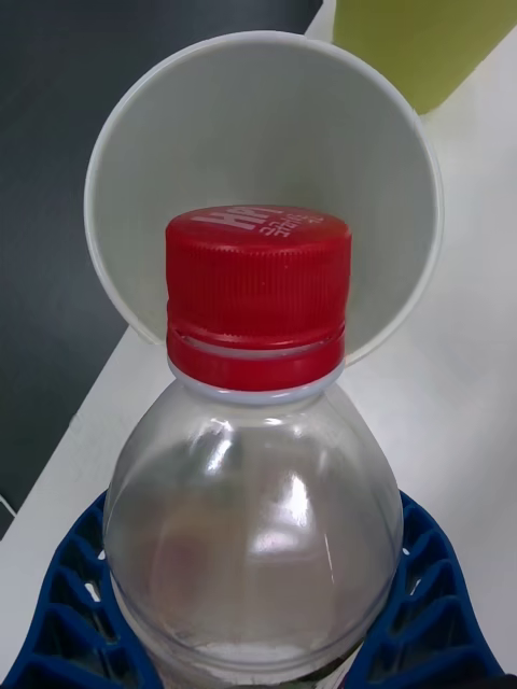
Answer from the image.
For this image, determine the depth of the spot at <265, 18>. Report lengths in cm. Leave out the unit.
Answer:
121.3
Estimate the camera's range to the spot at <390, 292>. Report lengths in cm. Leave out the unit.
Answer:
27.0
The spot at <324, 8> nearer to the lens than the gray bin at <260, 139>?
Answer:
No.
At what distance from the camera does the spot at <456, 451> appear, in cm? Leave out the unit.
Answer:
46.9
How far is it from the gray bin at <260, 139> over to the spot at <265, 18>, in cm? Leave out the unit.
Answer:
116.9
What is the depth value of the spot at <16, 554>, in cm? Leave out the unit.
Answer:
44.7
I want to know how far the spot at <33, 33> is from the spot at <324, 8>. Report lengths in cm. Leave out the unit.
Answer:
116.3
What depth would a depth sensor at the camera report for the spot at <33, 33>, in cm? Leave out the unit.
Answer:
122.7
